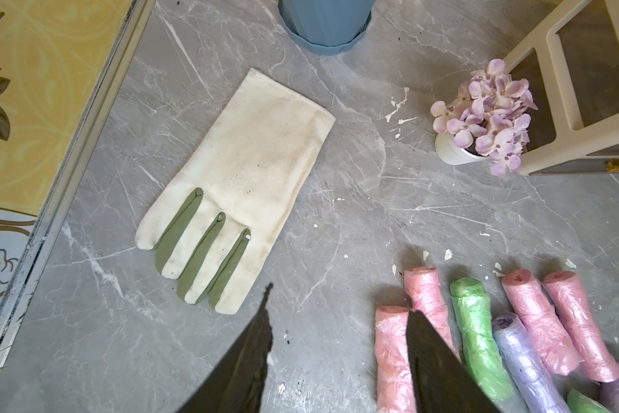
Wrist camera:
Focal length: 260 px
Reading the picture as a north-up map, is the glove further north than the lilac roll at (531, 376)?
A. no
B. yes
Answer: B
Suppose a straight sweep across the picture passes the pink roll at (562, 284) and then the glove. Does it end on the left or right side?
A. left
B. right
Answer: A
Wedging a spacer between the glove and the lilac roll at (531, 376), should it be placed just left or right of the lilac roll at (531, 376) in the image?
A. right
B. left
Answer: B
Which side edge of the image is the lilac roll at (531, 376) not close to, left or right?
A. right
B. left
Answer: B
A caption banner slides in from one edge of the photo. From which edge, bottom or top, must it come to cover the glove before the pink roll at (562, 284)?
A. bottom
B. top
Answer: B
